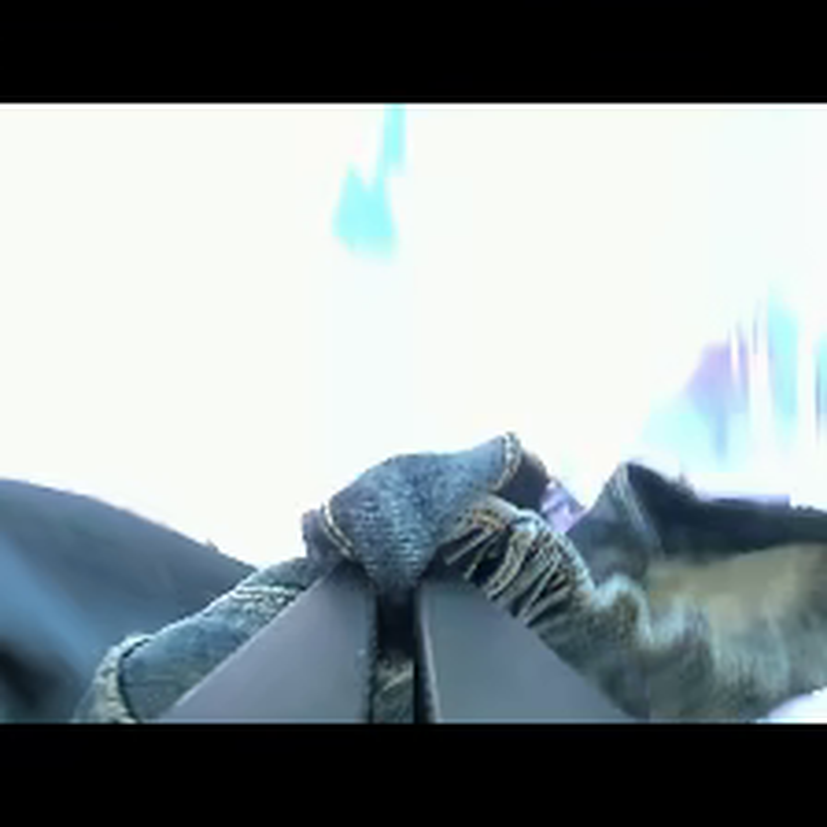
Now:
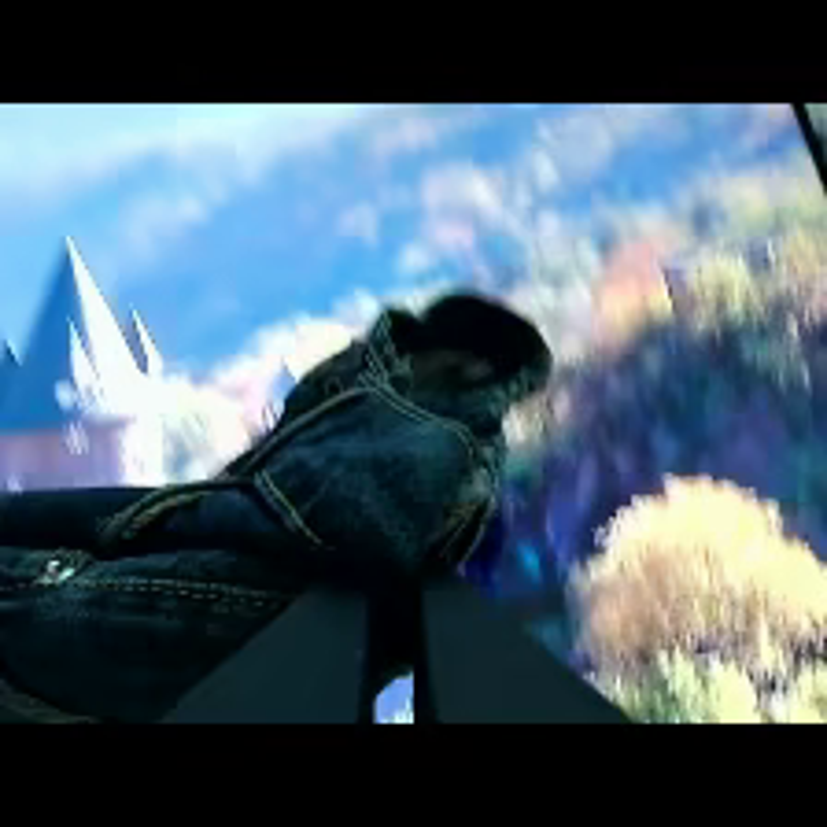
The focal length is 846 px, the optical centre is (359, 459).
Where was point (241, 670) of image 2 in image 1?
on the gripper
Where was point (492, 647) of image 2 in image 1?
on the gripper
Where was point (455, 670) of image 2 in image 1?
on the gripper
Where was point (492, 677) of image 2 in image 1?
on the gripper
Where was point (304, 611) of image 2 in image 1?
on the gripper
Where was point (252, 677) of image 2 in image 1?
on the gripper
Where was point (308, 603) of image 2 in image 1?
on the gripper
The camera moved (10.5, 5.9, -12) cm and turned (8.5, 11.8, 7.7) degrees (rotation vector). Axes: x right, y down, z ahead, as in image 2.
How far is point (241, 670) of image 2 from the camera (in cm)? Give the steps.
Match in image 1: it moves with the camera, so can't triangulate
Depth ≈ 11.1 cm
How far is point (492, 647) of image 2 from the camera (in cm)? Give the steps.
Match in image 1: it moves with the camera, so can't triangulate
Depth ≈ 11.9 cm
